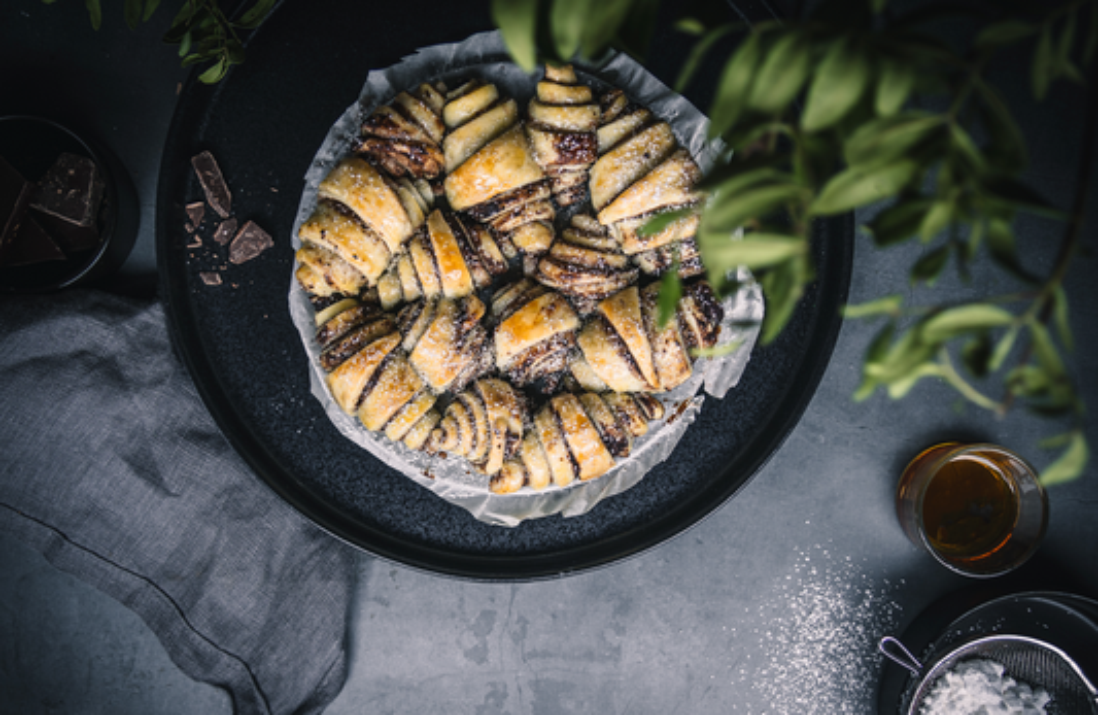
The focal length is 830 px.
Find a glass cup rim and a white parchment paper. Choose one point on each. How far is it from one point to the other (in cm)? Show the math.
Glass cup rim: pixel (1035, 483), depth ≈ 42.5 cm
White parchment paper: pixel (676, 400), depth ≈ 41.9 cm
Gap in the image plane ≈ 18.9 cm
Depth gap = 42.5 - 41.9 = 0.6 cm
Total distance = √(gap in the image plane² + depth gap²) = √(18.9² + 0.6²) = 18.9 cm
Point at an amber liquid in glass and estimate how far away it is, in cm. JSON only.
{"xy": [969, 507], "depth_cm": 44.6}
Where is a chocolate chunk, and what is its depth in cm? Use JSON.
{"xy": [71, 190], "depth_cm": 41.7}
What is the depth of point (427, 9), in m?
0.416
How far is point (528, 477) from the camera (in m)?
0.405
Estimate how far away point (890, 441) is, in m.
0.460
